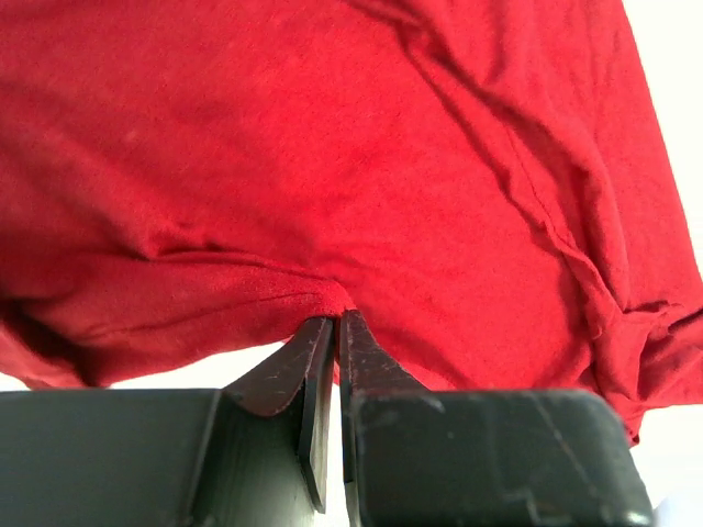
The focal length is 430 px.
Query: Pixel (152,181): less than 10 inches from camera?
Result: Yep
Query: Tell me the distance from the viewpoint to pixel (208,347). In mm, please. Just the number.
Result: 174
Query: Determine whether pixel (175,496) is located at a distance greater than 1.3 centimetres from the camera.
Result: Yep
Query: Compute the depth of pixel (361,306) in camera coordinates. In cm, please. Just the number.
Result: 22
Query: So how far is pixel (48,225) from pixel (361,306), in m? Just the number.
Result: 0.14
